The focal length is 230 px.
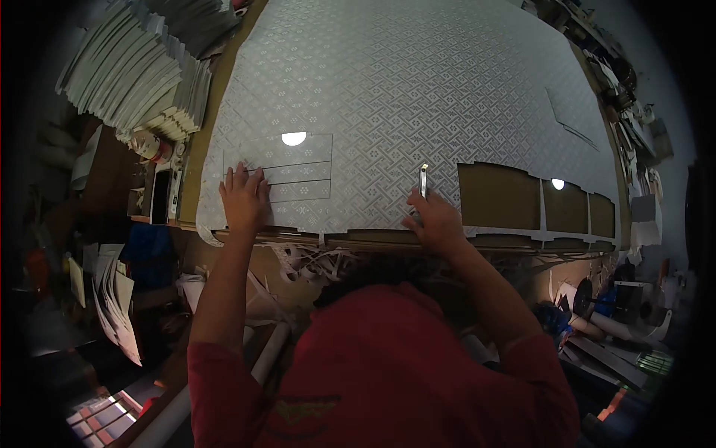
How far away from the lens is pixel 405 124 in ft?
1.567

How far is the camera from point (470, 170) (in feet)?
1.534

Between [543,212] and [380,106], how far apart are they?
1.649ft

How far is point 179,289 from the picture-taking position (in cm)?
126.9

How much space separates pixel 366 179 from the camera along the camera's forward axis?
0.471 metres

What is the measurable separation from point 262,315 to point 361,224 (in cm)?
123.6

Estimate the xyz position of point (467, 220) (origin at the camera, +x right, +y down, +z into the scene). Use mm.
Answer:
(245, 4, 457)

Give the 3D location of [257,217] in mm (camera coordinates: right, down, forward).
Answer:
(-190, -2, 421)

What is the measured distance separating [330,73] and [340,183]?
29.5 cm

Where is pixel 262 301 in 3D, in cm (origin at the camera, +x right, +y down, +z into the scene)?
(-59.6, 54.2, 133.2)

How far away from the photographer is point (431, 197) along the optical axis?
0.405m

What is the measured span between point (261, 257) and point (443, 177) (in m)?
1.262

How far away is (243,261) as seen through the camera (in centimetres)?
38.0

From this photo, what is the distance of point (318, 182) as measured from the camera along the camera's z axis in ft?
1.560

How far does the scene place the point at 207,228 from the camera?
1.539 ft

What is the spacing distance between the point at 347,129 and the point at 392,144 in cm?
10.4

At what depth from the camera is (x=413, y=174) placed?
46.8 centimetres

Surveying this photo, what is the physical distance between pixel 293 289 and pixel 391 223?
3.390 feet
